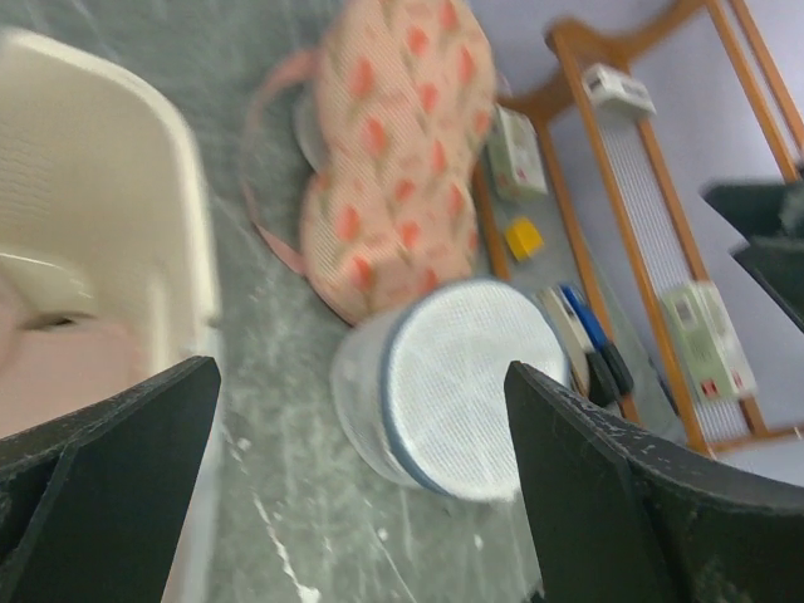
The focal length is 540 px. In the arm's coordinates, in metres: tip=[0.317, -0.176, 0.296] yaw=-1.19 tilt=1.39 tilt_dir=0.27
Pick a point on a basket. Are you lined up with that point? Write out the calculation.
Basket: at (25, 153)
Going straight down, the gripper lands at: (142, 490)
Gap right in the picture ≈ -0.114 m
Gap up in the picture ≈ 0.143 m
Picture right, in the arm's axes = (cos(yaw), sin(yaw)) = (cos(-1.19), sin(-1.19)) = (0.372, -0.928)
Picture up, in the arm's axes = (-sin(yaw), cos(yaw)) = (0.928, 0.372)
Move = gap right × picture right + gap up × picture up = -0.114 × (0.372, -0.928) + 0.143 × (0.928, 0.372) = (0.090, 0.159) m
Goal = tip + move = (0.317, -0.176) + (0.090, 0.159) = (0.407, -0.017) m
Length of the move = √(0.090² + 0.159²) = 0.183 m
Lined up (within 0.02 m)? 0.183 ≥ 0.02, so no
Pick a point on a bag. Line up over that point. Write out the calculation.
Bag: at (400, 68)
Going straight down, the gripper lands at: (142, 490)
Gap right in the picture ≈ 0.101 m
Gap up in the picture ≈ 0.319 m
Picture right, in the arm's axes = (cos(yaw), sin(yaw)) = (cos(-1.19), sin(-1.19)) = (0.372, -0.928)
Picture up, in the arm's axes = (-sin(yaw), cos(yaw)) = (0.928, 0.372)
Move = gap right × picture right + gap up × picture up = 0.101 × (0.372, -0.928) + 0.319 × (0.928, 0.372) = (0.334, 0.025) m
Goal = tip + move = (0.317, -0.176) + (0.334, 0.025) = (0.651, -0.151) m
Length of the move = √(0.334² + 0.025²) = 0.335 m
Lined up before moving (within 0.02 m)? 0.335 ≥ 0.02, so no
